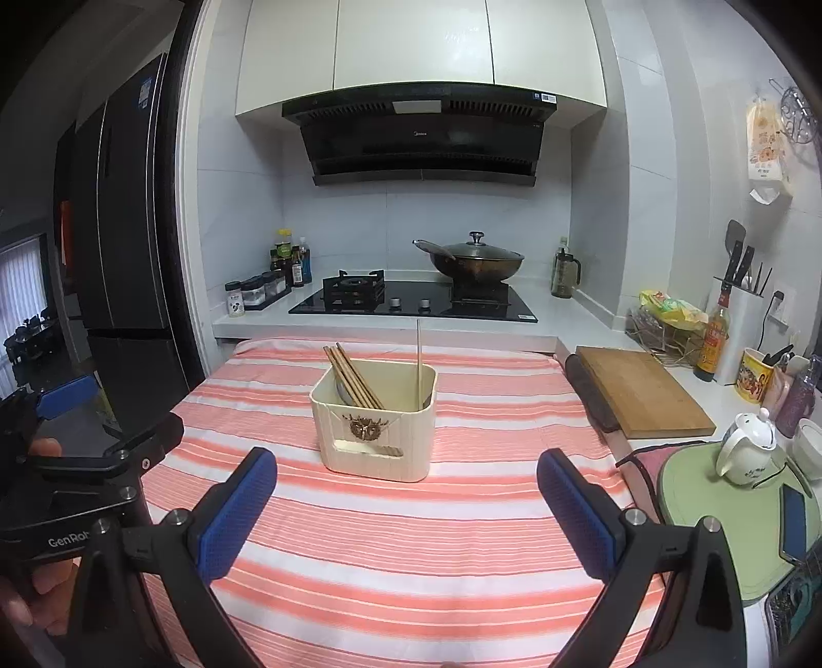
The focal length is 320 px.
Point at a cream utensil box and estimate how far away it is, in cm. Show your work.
Location: (389, 444)
Endpoints: (313, 414), (434, 424)
Size in the image = sqrt((434 - 313)^2 + (424 - 414)^2) = 121 px
Physical size: about 15.6 cm
Depth = focal length * physical size / size in the image = 320 * 15.6 / 121 = 41.3 cm
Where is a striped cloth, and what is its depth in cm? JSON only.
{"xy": [352, 571], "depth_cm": 28.8}
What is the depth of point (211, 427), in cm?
50.4
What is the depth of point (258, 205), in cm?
105.0
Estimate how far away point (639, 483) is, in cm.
31.5
